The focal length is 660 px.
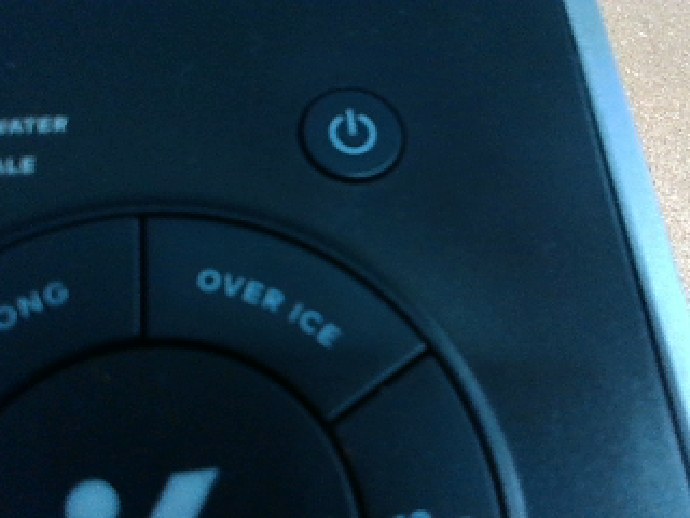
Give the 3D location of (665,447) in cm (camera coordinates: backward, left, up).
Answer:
(-6.9, -3.2, -2.0)

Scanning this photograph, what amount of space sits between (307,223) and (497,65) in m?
0.033

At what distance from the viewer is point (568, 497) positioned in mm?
66

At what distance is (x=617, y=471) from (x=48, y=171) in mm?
67

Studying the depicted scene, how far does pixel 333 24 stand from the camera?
0.269 feet

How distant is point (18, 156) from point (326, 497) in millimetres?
48

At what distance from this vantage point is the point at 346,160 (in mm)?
75

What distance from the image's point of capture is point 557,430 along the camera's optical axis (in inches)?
2.67

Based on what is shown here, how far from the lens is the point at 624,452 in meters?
0.068

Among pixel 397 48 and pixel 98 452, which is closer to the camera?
pixel 98 452

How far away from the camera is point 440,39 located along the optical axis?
8.3 centimetres

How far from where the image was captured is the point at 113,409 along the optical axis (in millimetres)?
62

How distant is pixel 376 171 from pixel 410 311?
0.017 m

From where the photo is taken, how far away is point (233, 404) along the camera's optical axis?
64 mm

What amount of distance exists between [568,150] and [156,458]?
0.057m

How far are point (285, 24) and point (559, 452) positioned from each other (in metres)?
0.058

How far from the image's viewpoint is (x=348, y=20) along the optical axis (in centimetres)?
8.2

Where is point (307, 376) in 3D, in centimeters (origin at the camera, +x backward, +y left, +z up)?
(-6.5, 0.5, -1.2)

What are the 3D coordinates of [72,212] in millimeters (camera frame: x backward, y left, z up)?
(-69, 30, 5)
